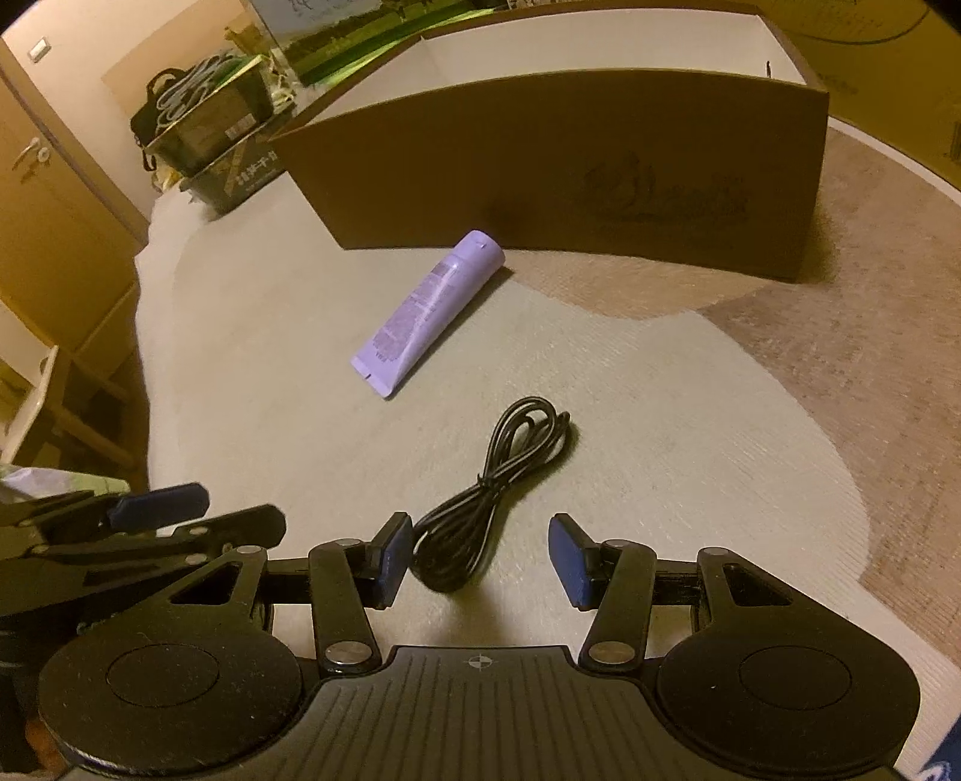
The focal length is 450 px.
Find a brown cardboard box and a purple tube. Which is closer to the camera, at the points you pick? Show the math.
Brown cardboard box: at (570, 181), depth ≈ 21.2 cm
Purple tube: at (427, 313), depth ≈ 24.9 cm
Depths: 21.2 < 24.9
Closer: brown cardboard box
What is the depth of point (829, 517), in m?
0.144
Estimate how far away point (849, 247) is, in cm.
19.8
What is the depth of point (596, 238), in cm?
24.3
